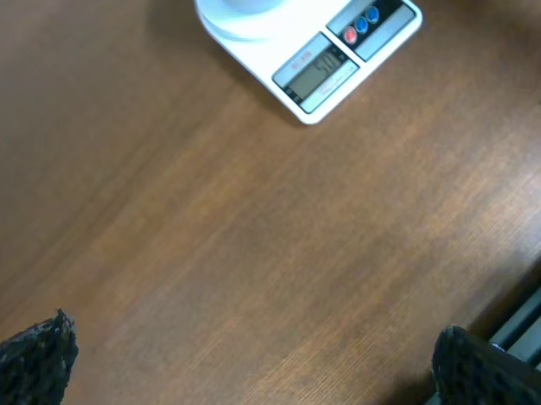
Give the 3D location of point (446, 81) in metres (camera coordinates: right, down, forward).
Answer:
(0.165, -0.114, 0.366)

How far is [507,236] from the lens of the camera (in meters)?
0.328

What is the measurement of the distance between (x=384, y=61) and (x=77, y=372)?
42.9 centimetres

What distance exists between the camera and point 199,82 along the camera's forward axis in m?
0.418

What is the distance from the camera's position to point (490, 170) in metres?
0.342

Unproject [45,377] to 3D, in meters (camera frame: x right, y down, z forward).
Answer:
(-0.049, 0.038, 0.082)

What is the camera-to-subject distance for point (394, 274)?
0.337 metres

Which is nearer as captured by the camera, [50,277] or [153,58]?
[50,277]

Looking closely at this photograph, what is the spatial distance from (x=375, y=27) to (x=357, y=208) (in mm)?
175

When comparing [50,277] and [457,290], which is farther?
[50,277]

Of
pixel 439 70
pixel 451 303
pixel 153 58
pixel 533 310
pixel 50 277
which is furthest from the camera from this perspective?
pixel 153 58

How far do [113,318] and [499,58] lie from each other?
1.457ft

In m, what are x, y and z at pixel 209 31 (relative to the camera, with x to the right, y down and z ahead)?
(-0.063, -0.178, 0.401)

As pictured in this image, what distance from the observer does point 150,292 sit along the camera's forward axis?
37.4 cm

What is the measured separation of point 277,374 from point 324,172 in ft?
0.616

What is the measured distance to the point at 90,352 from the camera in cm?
37.2

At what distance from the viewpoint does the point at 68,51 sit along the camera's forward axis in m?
0.464

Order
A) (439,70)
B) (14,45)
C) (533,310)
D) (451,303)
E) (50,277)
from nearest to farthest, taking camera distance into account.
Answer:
1. (533,310)
2. (451,303)
3. (439,70)
4. (50,277)
5. (14,45)

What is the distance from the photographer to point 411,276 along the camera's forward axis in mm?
334

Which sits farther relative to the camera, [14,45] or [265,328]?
[14,45]

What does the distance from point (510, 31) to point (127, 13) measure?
1.352ft

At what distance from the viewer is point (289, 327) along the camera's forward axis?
34.3 centimetres

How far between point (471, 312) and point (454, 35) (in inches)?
10.18
